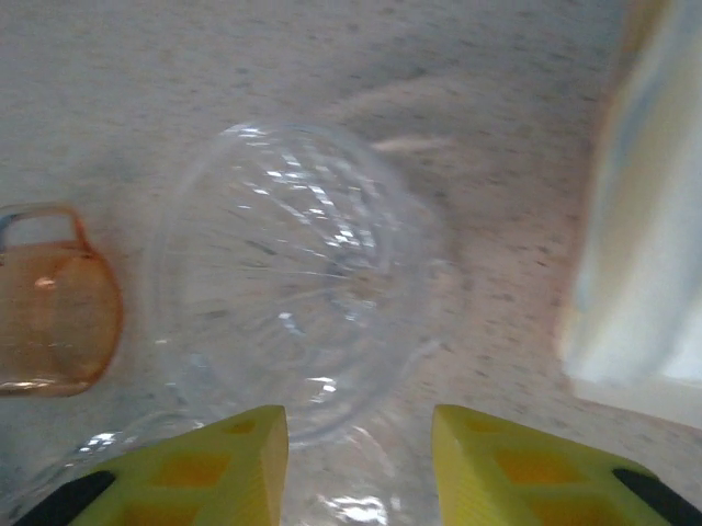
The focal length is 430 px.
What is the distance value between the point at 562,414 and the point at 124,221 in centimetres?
28.0

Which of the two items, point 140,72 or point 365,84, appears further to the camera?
point 140,72

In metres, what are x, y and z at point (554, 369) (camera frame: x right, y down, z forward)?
(0.082, 0.042, 0.174)

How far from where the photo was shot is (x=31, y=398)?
0.321 meters

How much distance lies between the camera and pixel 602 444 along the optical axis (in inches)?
6.53

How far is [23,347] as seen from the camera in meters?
0.318

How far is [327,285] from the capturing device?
22.0 centimetres

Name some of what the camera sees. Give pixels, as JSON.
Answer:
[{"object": "clear ribbed plastic dripper", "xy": [296, 274]}]

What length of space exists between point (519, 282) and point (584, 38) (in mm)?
104

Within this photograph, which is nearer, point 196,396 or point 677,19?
point 677,19

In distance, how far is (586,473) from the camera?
62 mm

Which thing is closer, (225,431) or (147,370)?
(225,431)

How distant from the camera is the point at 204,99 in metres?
0.263

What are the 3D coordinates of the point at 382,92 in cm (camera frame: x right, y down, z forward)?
(1.5, -8.7, 21.3)

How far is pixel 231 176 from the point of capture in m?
0.251

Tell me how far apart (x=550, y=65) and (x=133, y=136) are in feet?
0.841

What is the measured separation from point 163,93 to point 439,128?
0.188m

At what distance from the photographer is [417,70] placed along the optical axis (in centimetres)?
20.6
